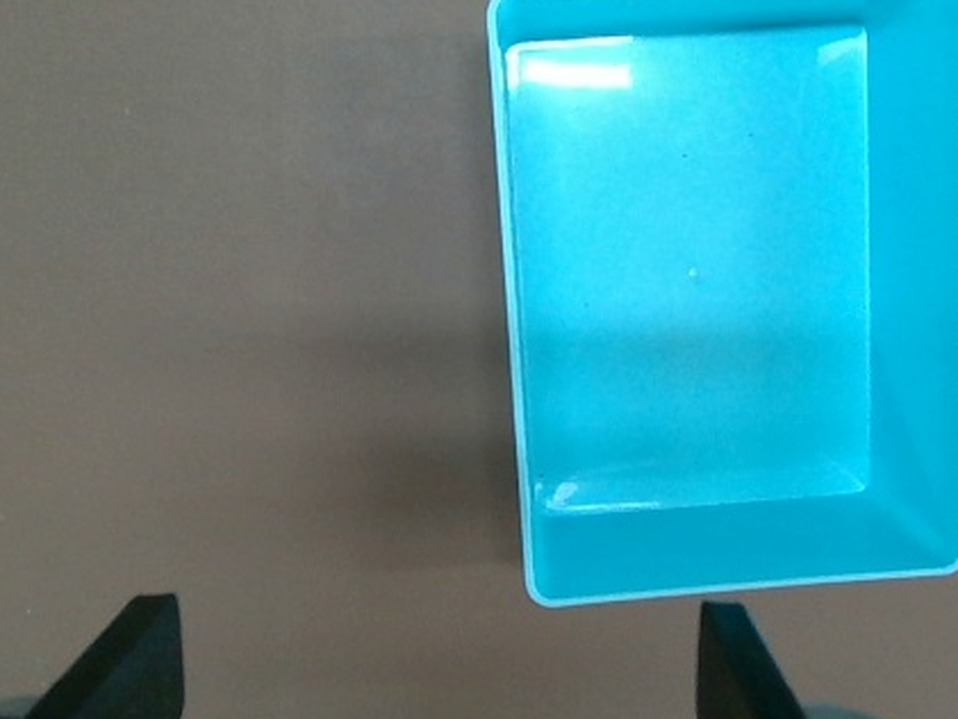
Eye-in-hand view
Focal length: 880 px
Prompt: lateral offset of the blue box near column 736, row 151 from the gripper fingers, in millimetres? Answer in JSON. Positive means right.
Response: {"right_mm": 155}

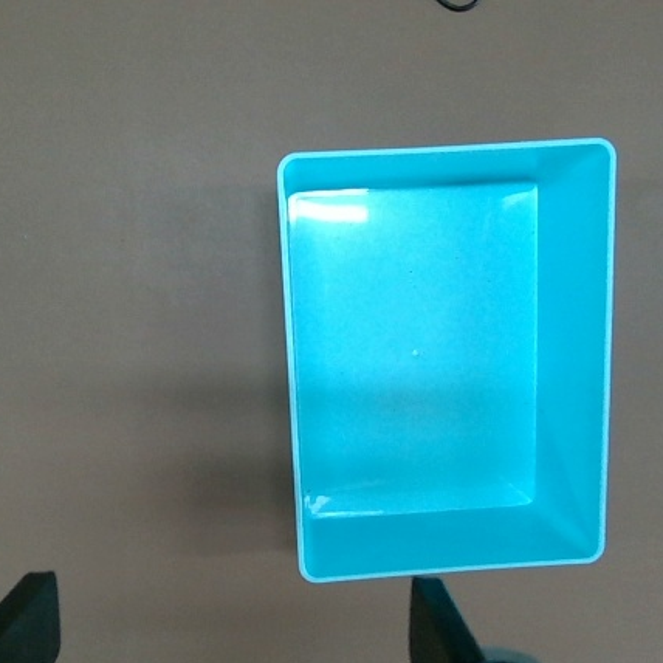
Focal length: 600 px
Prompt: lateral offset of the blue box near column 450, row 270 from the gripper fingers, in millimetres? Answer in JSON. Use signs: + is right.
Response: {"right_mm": 165}

